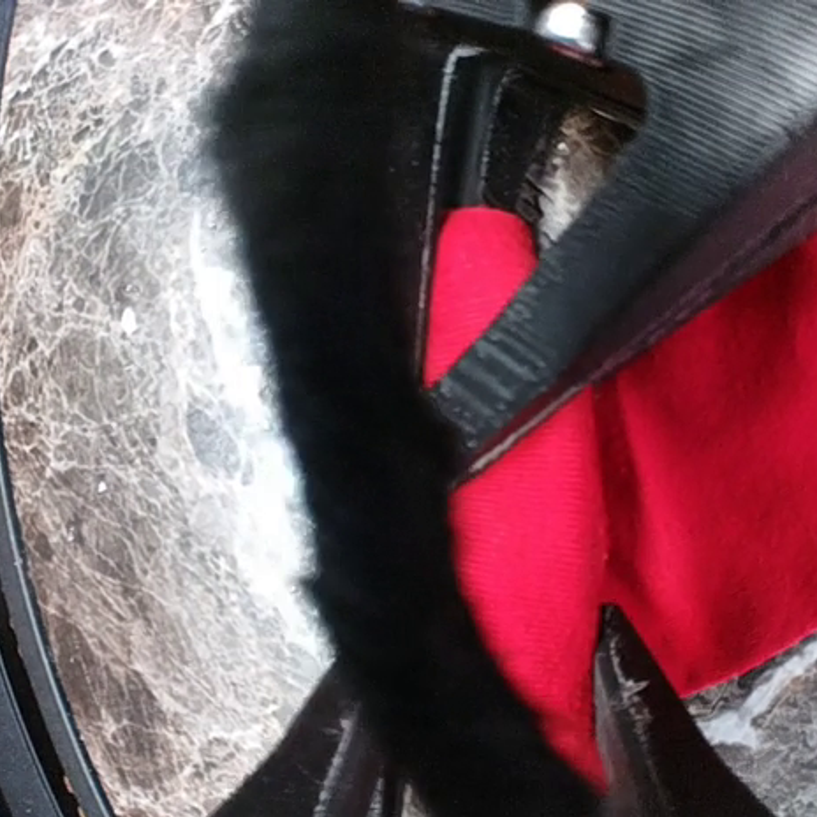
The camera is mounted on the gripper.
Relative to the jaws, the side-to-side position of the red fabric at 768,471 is 4.5cm right.
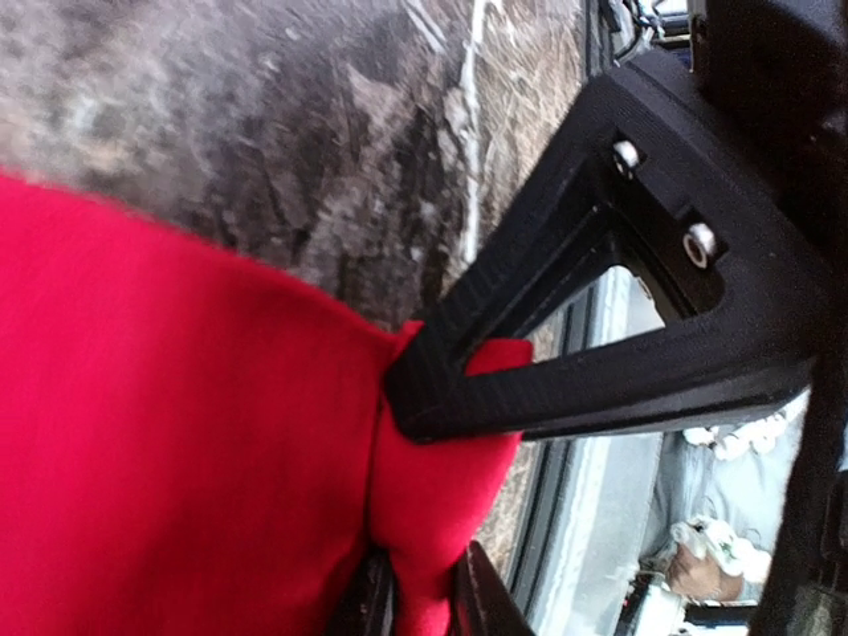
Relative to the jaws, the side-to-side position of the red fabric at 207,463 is 3.1cm left.
